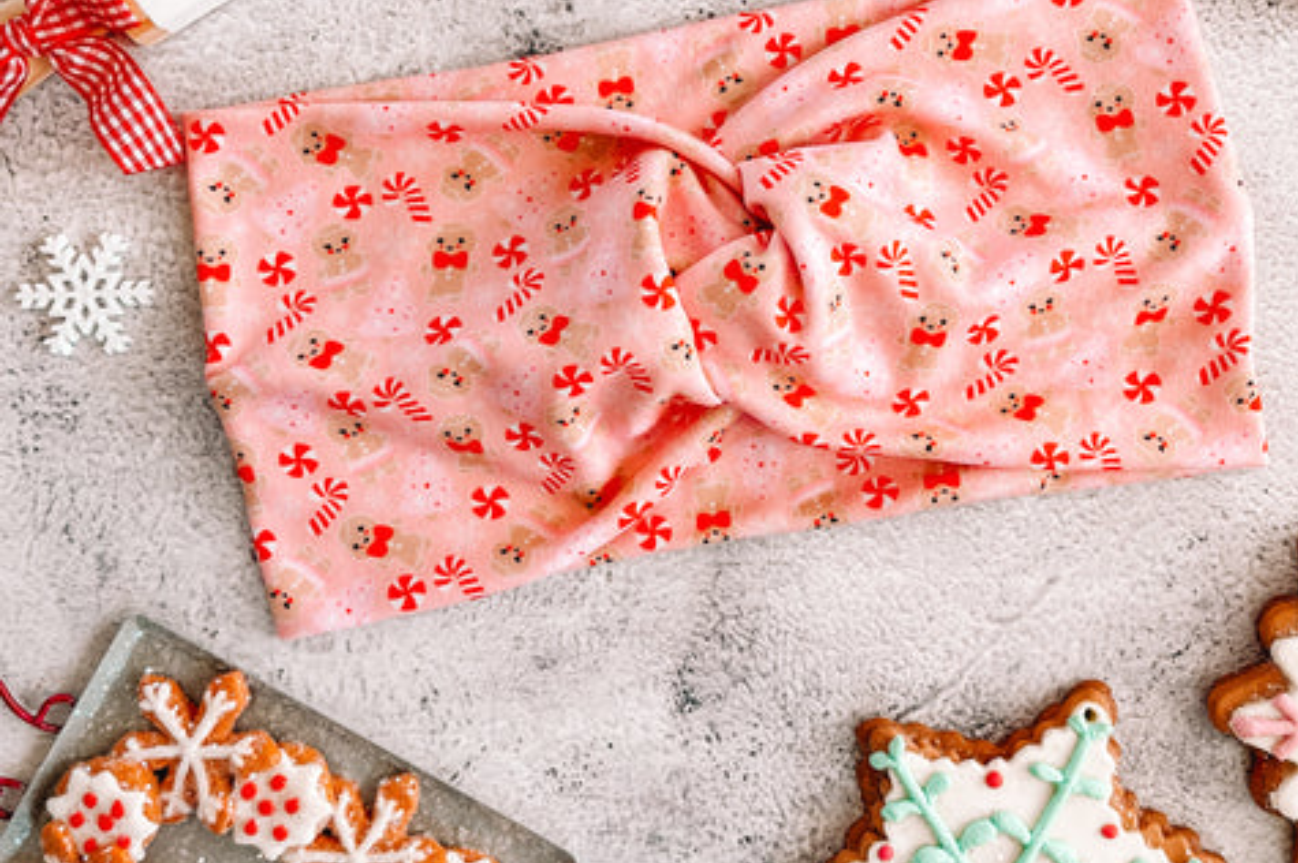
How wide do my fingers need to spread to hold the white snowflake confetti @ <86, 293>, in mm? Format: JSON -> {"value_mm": 29}
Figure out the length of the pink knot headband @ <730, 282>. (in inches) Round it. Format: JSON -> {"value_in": 9}
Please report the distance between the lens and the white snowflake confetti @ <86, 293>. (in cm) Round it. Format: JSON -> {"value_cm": 45}
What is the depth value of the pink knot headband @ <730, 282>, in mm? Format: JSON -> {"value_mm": 435}
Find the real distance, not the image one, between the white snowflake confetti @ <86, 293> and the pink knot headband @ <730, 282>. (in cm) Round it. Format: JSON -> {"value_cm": 14}
